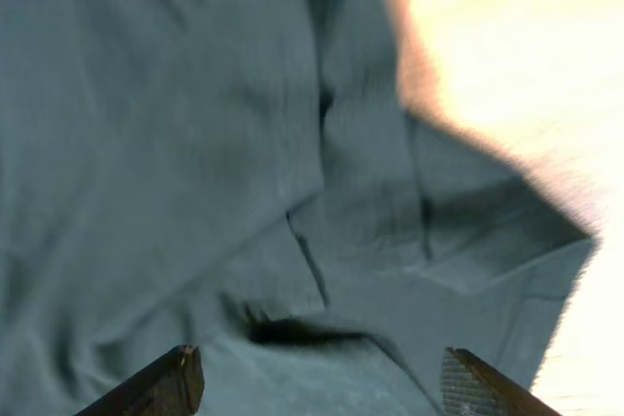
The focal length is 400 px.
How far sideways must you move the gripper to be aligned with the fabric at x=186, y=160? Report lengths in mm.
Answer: left 76 millimetres
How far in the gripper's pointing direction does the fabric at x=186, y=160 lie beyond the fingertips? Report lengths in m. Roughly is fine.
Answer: 0.14 metres
